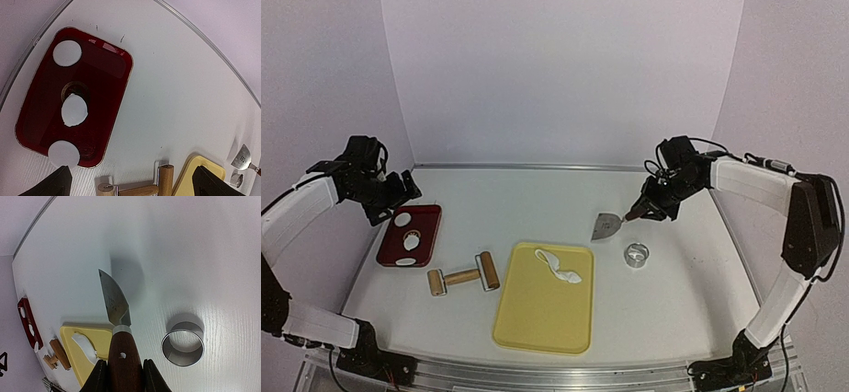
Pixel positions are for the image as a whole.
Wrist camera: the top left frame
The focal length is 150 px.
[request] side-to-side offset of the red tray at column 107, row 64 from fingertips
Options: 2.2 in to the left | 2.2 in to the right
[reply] 2.2 in to the left
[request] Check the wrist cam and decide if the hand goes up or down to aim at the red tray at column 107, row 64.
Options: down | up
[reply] up
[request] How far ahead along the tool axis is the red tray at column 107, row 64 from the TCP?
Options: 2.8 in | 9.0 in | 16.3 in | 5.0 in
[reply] 9.0 in
